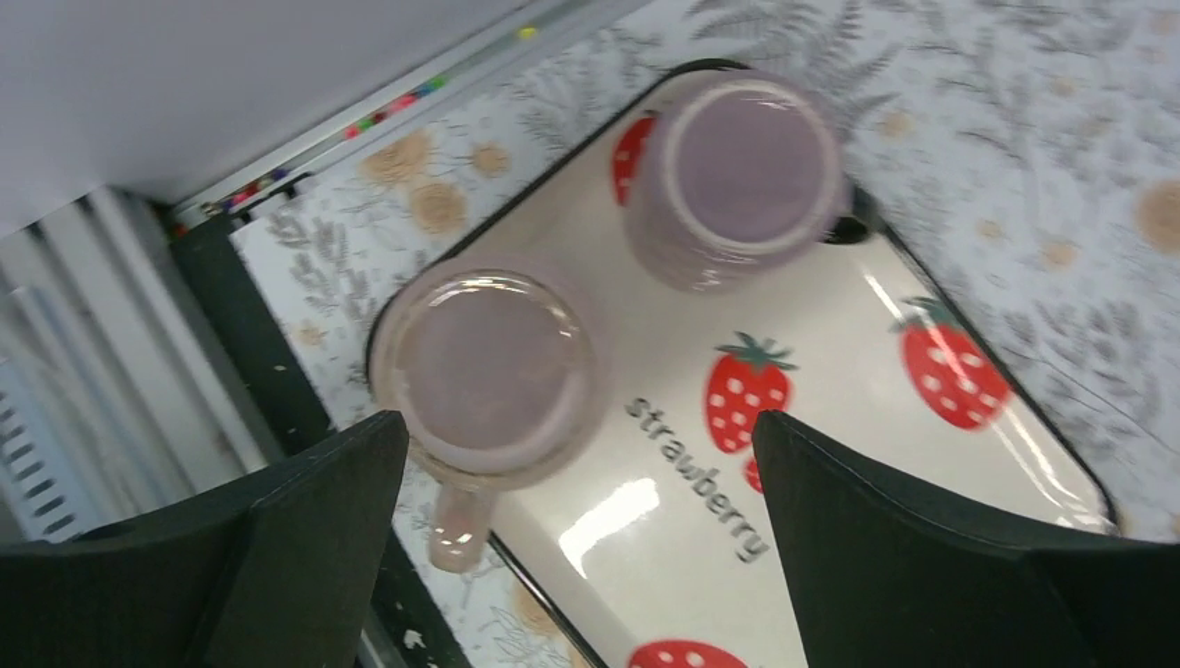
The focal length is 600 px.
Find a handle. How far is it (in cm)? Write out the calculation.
Position in the image: (461, 525)
Edges: (432, 524), (487, 535)
Span in the image = √((487 − 432)² + (535 − 524)²) = 56 px
Actual span ≈ 2.2 cm
Distance from the camera = focal length × actual span / span in the image = 600 × 2.2 / 56 = 23.6 cm
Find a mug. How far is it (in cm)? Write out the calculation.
Position in the image: (739, 188)
Edges: (686, 96), (771, 267)
Span in the image = √((771 − 686)² + (267 − 96)²) = 191 px
Actual span ≈ 7.6 cm
Distance from the camera = focal length × actual span / span in the image = 600 × 7.6 / 191 = 23.9 cm
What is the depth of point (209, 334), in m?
0.330
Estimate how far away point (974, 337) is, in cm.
31.3
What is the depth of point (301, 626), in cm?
9.3
